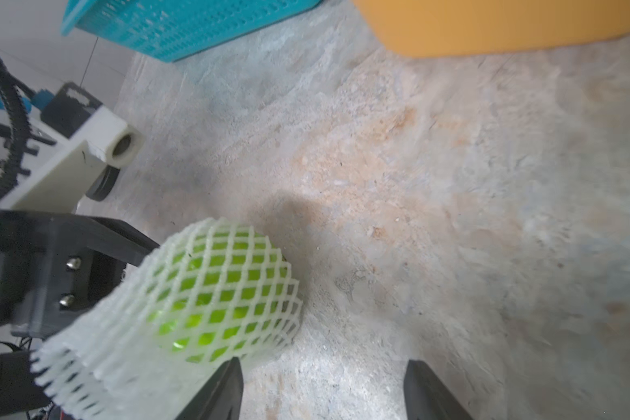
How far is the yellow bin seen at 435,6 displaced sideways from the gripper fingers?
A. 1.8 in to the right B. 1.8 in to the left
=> A.
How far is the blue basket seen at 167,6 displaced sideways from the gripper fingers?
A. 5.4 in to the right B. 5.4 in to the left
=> B.
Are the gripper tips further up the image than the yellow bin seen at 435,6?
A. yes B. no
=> B.
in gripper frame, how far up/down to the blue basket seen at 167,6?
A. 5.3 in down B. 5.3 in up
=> B.
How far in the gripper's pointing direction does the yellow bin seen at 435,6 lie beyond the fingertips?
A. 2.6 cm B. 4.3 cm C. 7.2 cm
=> C.
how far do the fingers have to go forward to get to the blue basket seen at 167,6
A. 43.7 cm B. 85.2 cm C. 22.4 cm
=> C.
